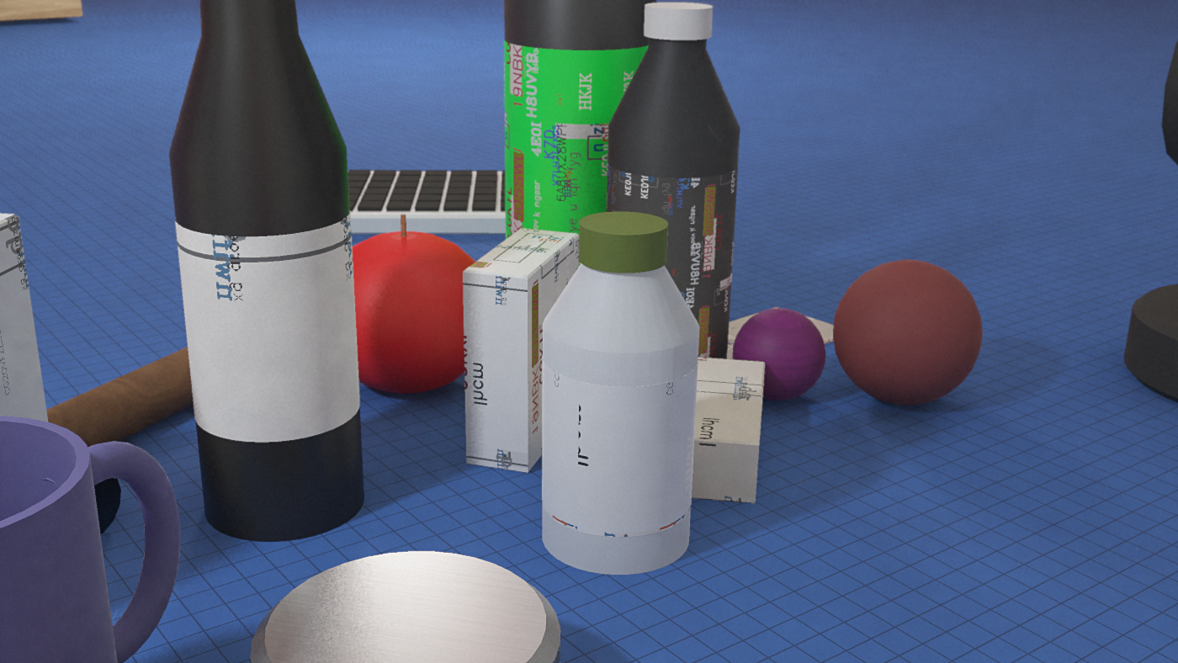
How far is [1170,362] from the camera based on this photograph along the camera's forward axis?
0.59 m

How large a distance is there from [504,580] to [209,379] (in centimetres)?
14.2

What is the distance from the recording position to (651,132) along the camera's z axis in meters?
0.55

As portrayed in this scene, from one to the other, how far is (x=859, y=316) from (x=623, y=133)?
0.13 metres

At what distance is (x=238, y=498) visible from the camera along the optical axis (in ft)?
1.49

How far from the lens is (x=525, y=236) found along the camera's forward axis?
53.9 cm

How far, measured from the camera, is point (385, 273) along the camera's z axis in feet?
1.82

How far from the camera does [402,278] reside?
0.55 m

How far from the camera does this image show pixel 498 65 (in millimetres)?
1569

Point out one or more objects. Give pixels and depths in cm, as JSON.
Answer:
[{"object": "box", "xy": [511, 344], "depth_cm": 49.7}, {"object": "ball", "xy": [907, 332], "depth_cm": 54.9}]

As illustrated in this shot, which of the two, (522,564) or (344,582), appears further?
(522,564)

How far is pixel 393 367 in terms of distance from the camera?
55.8cm

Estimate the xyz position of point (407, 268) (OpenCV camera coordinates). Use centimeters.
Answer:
(-8.0, -2.7, 55.5)

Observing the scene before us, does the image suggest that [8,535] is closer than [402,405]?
Yes

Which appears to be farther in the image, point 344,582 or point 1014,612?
point 1014,612

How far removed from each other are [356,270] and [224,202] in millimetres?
144

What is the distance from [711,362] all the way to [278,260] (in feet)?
0.70

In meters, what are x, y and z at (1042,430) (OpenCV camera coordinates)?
(0.202, 0.044, 0.563)
